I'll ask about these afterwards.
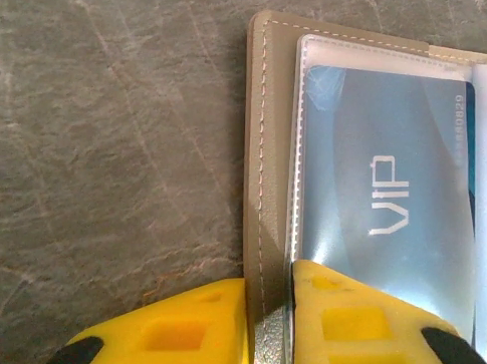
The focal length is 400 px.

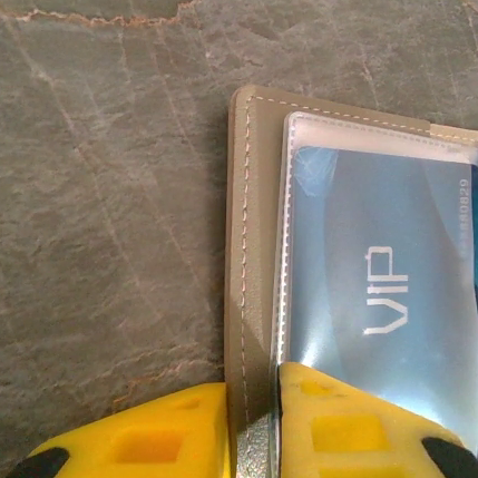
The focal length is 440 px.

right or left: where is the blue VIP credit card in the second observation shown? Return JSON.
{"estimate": "right"}
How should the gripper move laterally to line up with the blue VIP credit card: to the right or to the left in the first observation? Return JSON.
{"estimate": "right"}
